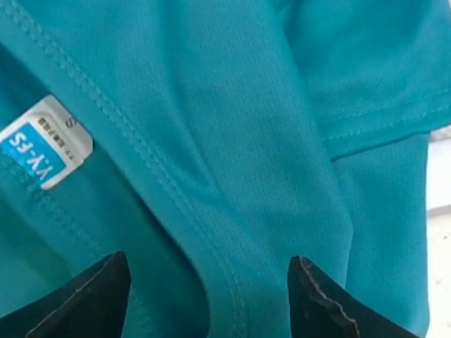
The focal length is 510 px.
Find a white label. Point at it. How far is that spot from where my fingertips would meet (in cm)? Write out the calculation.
Where the fingertips would meet: pixel (207, 269), depth ≈ 14.9 cm
White label: pixel (45, 141), depth ≈ 17.6 cm
Forward = object depth − fingertip depth = 17.6 − 14.9 = 2.7 cm
Right of the fingertips ≈ -5.8 cm
Down from the fingertips ≈ -4.2 cm
Total distance = √(forward² + right² + down²) = √(2.7² + (-5.8)² + (-4.2)²) = 7.7 cm
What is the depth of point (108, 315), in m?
0.12
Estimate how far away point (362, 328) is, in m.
0.09
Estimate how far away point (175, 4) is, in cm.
19.5
